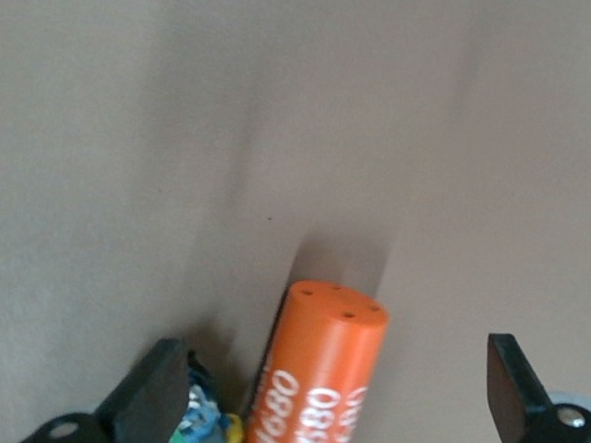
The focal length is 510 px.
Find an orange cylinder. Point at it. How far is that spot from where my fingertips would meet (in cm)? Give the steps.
Where the fingertips would meet: at (340, 348), depth ≈ 16.4 cm
Orange cylinder: at (331, 326), depth ≈ 20.3 cm
Ahead = object depth - fingertip depth = 20.3 - 16.4 = 3.9 cm
Right of the fingertips ≈ -0.6 cm
Down from the fingertips ≈ 0.6 cm
Total distance = sqrt(ahead^2 + right^2 + down^2) = sqrt(3.9^2 + (-0.6)^2 + 0.6^2) = 4.0 cm
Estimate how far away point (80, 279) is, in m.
0.200
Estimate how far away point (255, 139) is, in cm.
21.8
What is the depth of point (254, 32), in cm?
21.1
